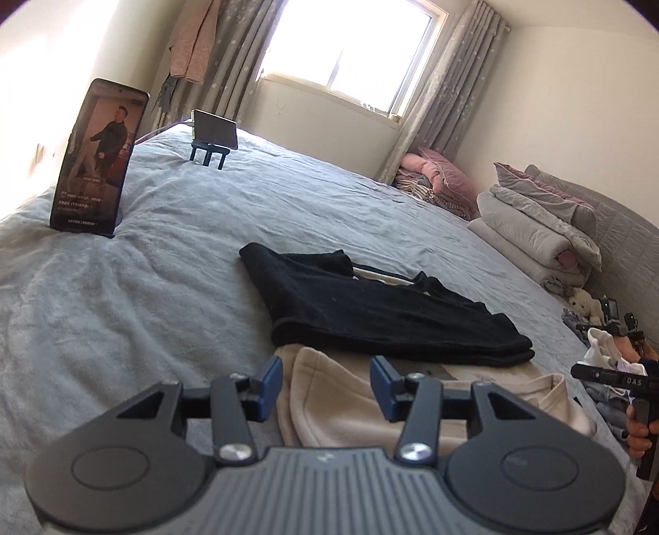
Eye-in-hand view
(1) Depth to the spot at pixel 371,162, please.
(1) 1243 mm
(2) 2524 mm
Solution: (2)
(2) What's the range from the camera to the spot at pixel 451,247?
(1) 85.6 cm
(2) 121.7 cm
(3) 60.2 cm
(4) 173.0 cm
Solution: (1)
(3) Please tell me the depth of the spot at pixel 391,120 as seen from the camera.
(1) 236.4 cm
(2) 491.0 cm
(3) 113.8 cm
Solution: (1)
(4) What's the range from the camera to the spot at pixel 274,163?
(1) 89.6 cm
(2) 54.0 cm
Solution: (1)
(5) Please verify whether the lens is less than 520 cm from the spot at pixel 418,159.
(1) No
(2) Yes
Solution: (2)
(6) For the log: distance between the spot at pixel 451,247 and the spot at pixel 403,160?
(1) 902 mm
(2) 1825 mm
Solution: (2)
